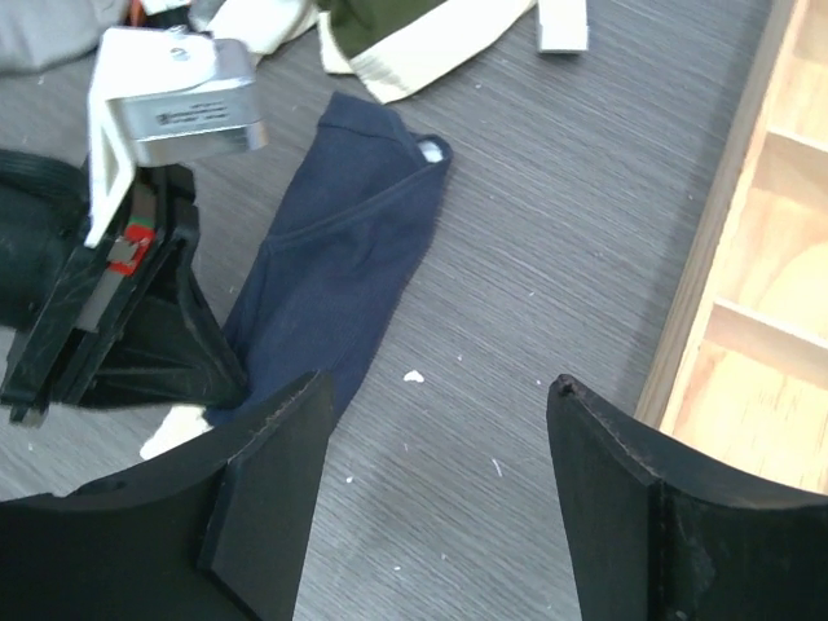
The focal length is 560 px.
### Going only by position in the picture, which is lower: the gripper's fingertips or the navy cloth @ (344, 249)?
The gripper's fingertips.

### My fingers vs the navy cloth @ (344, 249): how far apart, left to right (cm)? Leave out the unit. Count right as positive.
-5.2

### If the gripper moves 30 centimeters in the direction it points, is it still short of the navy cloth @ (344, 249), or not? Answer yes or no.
No.

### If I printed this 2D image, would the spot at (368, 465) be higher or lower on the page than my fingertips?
Lower.

